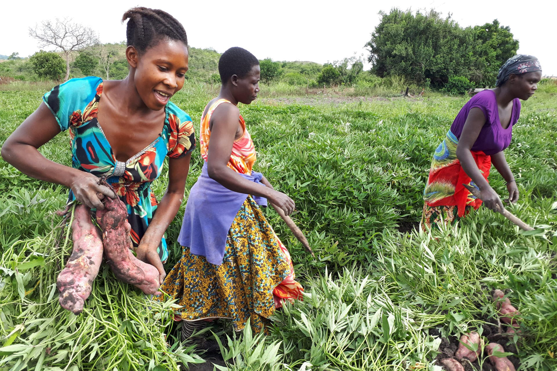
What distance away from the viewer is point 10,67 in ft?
128

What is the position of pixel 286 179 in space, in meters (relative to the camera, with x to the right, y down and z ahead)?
(0.09, -0.07, 3.56)

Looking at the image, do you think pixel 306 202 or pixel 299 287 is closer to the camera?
pixel 299 287

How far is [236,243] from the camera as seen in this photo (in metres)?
1.94

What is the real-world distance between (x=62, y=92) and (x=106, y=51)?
158ft

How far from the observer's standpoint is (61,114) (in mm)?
1278

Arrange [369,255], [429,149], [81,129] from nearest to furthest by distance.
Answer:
[81,129]
[369,255]
[429,149]

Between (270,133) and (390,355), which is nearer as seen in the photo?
(390,355)

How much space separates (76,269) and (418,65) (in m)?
28.5

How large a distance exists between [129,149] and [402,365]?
1.52m

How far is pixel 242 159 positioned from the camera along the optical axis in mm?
1937

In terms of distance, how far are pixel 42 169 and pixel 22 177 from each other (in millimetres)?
2725

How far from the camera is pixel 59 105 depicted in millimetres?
1270

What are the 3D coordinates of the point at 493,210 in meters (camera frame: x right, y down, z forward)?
(1.50, 0.17, 2.31)

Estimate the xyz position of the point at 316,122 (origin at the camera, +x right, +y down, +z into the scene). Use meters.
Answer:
(0.71, -1.16, 6.14)

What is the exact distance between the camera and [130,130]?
144cm

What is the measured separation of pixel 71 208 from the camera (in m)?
1.14

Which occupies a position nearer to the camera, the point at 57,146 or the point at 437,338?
the point at 437,338

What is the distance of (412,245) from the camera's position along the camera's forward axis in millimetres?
2379

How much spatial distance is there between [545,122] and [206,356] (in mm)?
9428

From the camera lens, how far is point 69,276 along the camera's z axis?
95 centimetres

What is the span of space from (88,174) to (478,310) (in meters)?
1.85

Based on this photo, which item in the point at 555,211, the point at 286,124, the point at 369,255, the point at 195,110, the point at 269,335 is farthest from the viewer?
the point at 195,110
